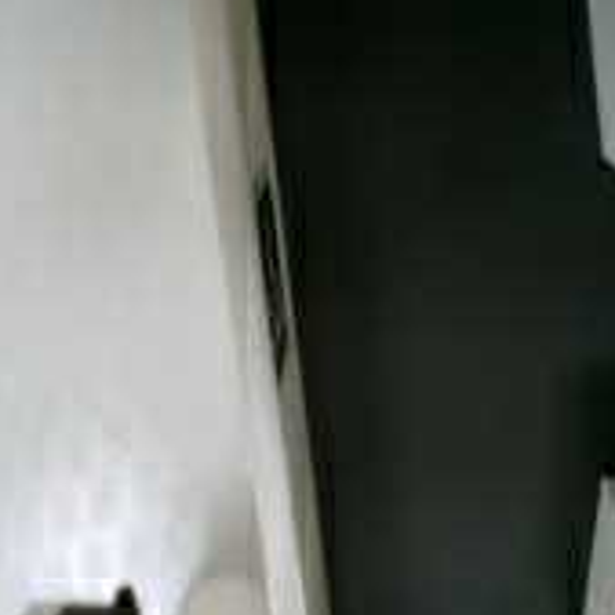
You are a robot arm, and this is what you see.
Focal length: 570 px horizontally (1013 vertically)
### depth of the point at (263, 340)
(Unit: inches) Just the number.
4

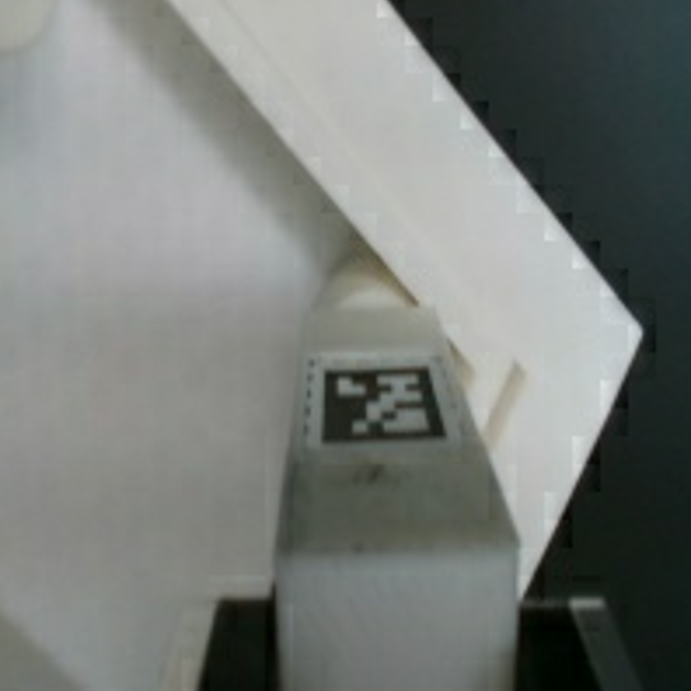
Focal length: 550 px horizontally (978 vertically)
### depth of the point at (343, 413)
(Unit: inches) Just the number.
3

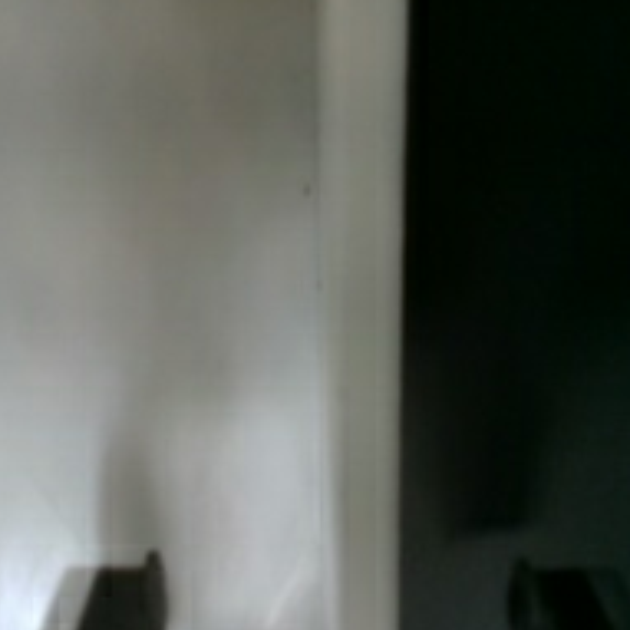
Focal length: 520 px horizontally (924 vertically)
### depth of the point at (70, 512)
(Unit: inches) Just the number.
3

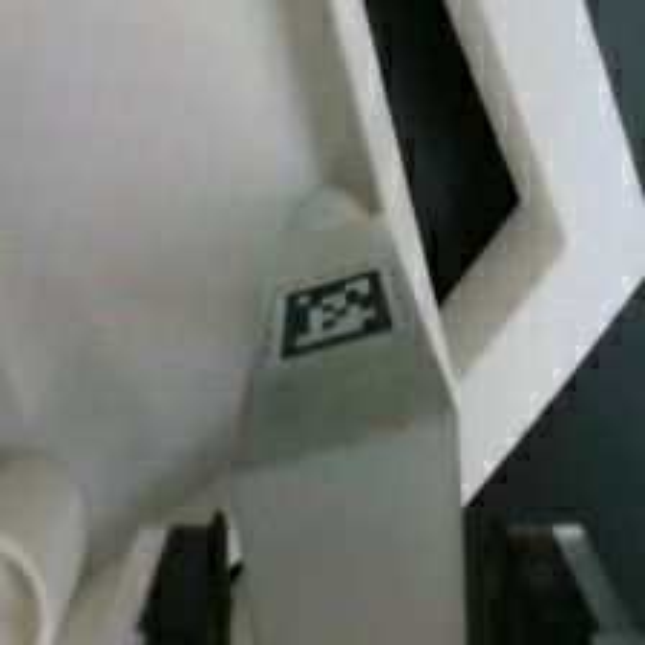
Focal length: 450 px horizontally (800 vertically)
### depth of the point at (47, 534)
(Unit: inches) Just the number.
6

